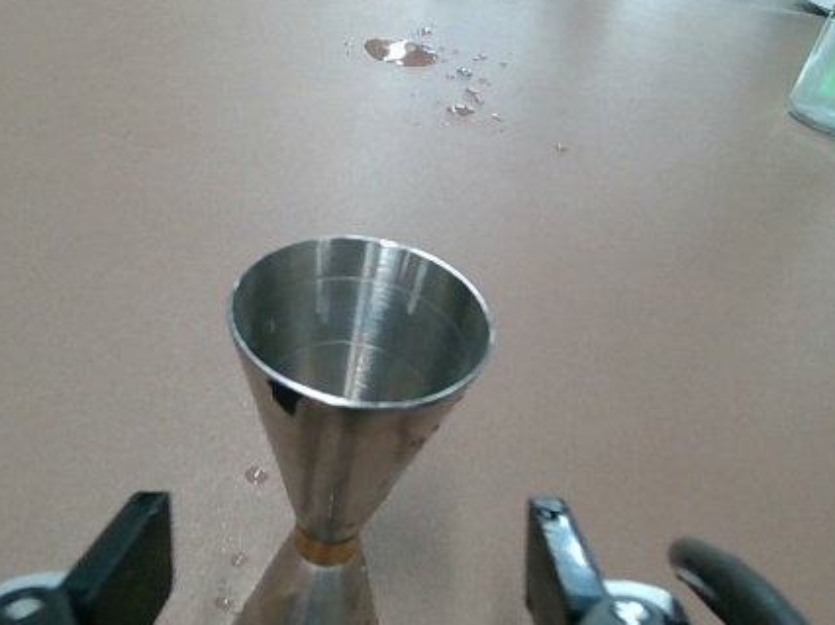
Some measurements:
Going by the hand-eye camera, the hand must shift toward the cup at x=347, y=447 up.
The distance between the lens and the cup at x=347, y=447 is 5 inches.
